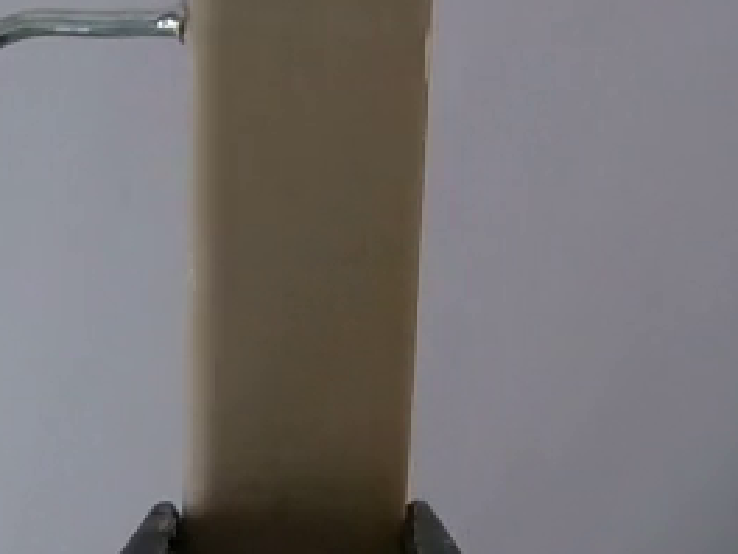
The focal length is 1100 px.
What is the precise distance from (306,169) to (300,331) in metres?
0.02

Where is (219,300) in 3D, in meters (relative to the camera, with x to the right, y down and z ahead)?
(-0.017, 0.003, 0.128)

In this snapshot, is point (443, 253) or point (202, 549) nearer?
point (202, 549)

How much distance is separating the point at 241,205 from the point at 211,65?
16mm

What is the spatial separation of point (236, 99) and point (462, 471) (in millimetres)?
550

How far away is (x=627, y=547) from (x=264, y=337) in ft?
1.98

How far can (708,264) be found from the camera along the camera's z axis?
0.63m

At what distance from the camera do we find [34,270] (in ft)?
1.92

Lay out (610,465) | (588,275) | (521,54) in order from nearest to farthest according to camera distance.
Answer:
(521,54)
(588,275)
(610,465)

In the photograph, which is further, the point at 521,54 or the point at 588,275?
the point at 588,275

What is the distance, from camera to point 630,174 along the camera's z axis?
0.60 metres

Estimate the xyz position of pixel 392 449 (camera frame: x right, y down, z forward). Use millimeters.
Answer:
(3, 21, 131)

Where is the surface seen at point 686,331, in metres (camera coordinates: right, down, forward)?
(0.182, 0.032, 0.637)

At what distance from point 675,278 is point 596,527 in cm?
16.4

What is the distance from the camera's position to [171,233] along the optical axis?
1.921ft

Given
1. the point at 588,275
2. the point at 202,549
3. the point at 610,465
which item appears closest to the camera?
the point at 202,549

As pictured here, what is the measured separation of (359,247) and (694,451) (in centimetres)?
58.3

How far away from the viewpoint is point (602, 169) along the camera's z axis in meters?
0.60

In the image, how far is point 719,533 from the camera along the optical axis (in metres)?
0.69

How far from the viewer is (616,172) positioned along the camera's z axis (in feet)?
1.98

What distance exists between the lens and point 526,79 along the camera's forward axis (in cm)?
58.0

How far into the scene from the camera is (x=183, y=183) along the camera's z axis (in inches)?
22.72

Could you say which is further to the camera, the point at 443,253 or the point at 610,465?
the point at 610,465
